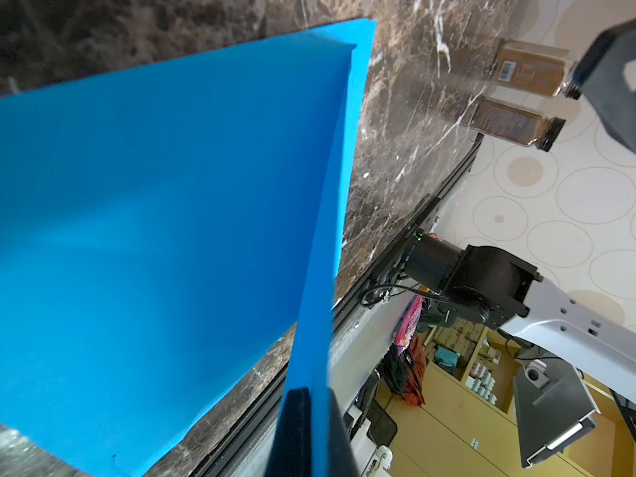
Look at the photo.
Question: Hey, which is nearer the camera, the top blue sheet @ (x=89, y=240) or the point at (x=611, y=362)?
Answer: top blue sheet @ (x=89, y=240)

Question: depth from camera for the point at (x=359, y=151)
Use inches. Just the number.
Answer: 8.3

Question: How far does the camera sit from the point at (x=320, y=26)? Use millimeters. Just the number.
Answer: 129

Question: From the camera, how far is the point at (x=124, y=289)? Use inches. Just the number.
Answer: 4.2

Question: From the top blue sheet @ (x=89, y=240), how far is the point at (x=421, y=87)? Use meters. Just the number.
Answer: 0.249

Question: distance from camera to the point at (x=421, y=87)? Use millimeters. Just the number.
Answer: 248

